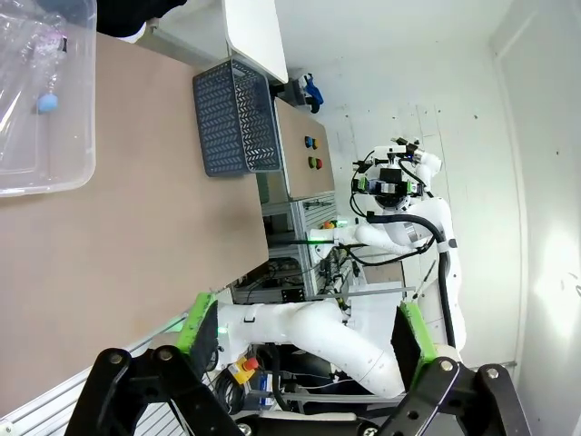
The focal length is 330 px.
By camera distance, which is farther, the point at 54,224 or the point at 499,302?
the point at 499,302

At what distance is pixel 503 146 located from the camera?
235.2 centimetres

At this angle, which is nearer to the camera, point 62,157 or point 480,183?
point 62,157

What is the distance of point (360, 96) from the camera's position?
8.849 feet

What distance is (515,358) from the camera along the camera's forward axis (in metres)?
2.460

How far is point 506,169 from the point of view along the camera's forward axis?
2367mm

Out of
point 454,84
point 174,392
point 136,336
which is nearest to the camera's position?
point 174,392

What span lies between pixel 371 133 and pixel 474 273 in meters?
1.537

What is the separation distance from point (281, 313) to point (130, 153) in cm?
56.5

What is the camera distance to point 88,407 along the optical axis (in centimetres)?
6.9

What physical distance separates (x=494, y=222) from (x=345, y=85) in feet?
5.858

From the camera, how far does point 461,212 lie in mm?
2533

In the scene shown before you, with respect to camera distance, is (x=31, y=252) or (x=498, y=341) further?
(x=498, y=341)

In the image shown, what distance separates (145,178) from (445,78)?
2.749 m

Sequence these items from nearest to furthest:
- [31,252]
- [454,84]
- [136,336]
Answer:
[31,252], [136,336], [454,84]

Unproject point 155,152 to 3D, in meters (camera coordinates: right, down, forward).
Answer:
(-0.285, -0.163, 0.687)

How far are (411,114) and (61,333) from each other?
283.3cm

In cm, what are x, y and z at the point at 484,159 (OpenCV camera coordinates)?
(172.3, -56.2, 242.5)

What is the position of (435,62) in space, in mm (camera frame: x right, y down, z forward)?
(1345, -1439, 2455)

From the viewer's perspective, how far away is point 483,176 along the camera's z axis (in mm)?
2443

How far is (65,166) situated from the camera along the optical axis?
456 mm

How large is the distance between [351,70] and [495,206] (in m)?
1.745

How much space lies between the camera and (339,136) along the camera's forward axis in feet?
9.167
